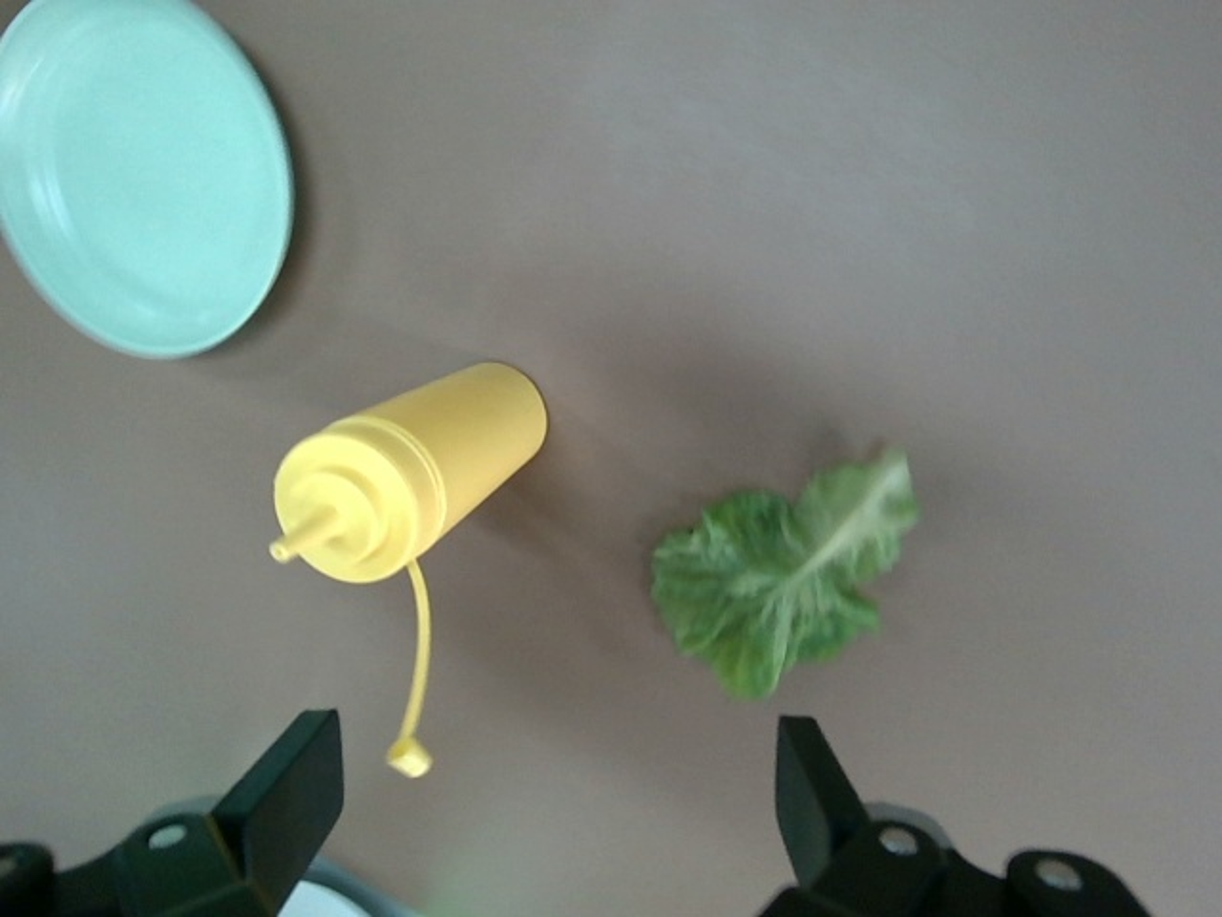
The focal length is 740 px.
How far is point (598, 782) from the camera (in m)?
0.50
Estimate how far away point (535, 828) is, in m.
0.52
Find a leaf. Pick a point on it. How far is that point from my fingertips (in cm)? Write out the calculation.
Where the fingertips would meet: pixel (567, 730), depth: about 16.4 cm
Leaf: pixel (757, 597), depth: about 41.6 cm
Forward = object depth - fingertip depth = 41.6 - 16.4 = 25.2 cm
Right of the fingertips: about 9.0 cm
Down from the fingertips: about 1.6 cm
Straight-line distance = sqrt(forward^2 + right^2 + down^2) = sqrt(25.2^2 + 9.0^2 + 1.6^2) = 26.8 cm
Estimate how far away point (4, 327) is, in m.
0.50
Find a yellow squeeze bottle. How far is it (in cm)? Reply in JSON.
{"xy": [388, 478], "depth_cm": 27.5}
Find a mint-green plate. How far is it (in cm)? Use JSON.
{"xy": [146, 176], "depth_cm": 43.3}
